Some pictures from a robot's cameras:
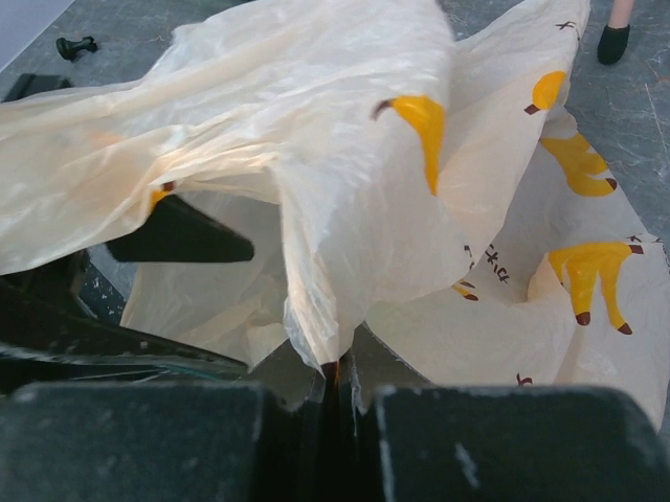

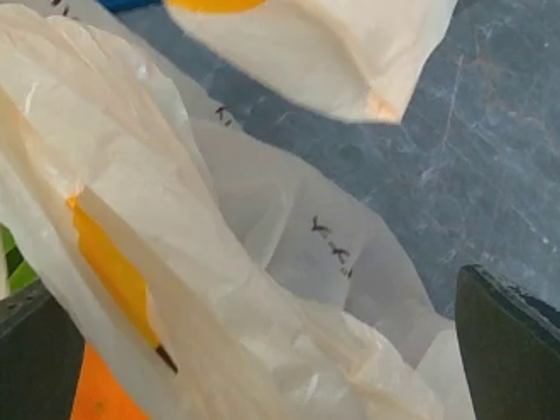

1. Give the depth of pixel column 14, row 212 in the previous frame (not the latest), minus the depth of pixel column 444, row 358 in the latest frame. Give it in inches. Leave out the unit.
-9.1
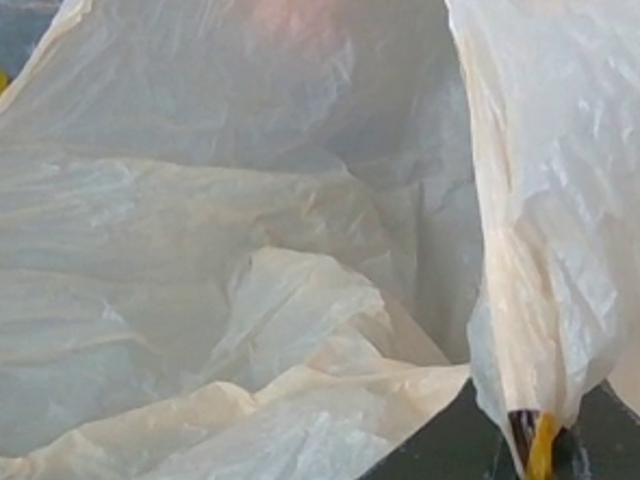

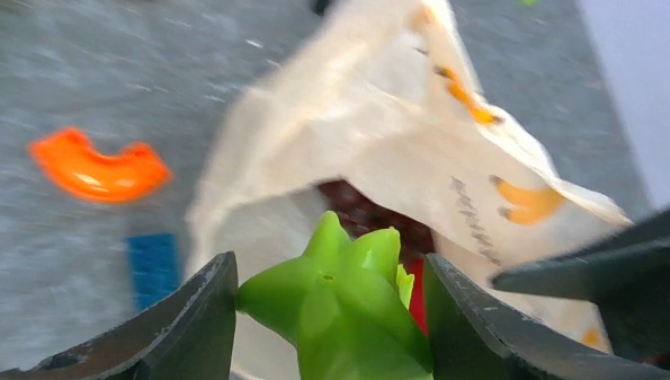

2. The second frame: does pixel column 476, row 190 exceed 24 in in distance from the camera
No
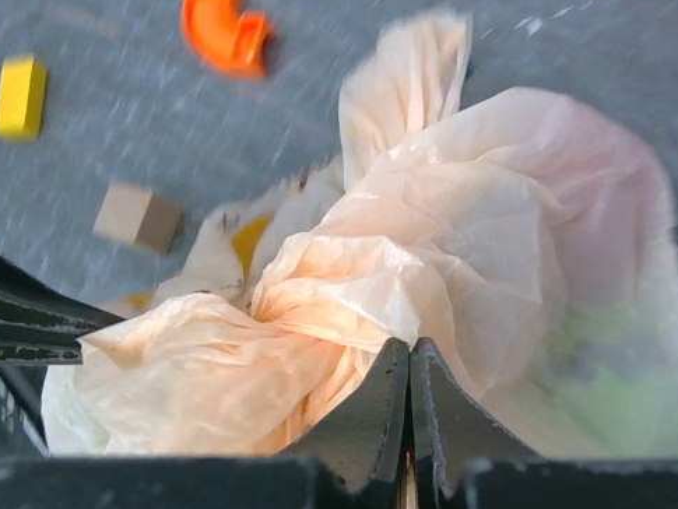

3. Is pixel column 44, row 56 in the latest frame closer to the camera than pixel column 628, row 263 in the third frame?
No
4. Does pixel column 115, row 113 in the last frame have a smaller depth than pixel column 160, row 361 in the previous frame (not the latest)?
No
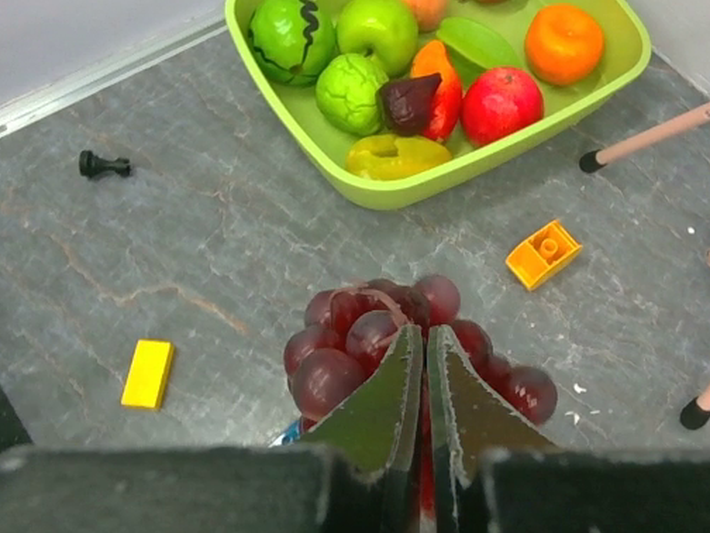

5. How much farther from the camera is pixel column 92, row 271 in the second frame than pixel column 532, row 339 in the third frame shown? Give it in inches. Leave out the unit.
1.3
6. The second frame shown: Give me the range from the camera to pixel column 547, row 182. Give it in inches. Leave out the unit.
16.4
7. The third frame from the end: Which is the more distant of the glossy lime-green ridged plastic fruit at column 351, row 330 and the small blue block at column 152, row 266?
small blue block
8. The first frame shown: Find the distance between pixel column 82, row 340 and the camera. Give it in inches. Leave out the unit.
6.2
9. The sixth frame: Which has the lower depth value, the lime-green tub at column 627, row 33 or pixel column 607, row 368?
pixel column 607, row 368
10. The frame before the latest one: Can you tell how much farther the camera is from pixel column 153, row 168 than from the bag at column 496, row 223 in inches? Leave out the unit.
7.7
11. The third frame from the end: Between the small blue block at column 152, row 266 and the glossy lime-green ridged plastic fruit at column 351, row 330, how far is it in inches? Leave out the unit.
9.9
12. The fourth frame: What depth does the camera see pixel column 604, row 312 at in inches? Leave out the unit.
10.6
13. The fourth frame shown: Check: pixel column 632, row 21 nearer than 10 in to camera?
No
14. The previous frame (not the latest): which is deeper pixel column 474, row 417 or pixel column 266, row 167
pixel column 266, row 167
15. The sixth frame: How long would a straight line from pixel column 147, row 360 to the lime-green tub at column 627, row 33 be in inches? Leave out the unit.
20.6
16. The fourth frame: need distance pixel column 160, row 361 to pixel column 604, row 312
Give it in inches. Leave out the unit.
10.5
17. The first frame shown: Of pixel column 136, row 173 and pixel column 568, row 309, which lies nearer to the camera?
pixel column 136, row 173
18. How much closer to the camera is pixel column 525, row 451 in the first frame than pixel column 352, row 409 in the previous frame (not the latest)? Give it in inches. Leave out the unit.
2.6
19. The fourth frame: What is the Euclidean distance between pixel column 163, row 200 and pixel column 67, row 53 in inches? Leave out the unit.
5.3
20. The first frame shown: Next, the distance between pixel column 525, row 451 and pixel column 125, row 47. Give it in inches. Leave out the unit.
23.5
